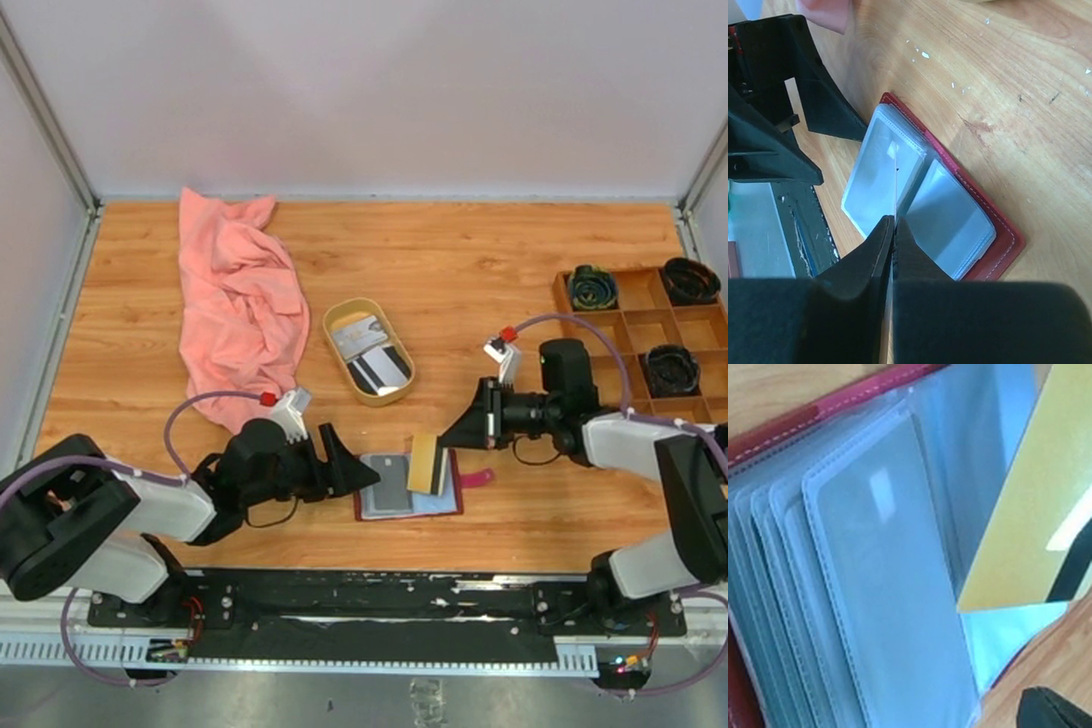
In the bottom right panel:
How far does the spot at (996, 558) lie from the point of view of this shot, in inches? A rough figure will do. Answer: ~8 inches.
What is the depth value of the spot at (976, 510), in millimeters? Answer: ~220 millimeters.
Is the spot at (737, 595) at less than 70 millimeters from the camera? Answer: No.
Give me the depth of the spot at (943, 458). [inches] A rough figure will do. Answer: ~8 inches.
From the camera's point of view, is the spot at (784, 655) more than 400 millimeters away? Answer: No.
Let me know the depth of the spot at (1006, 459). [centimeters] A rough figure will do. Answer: ~23 centimeters.
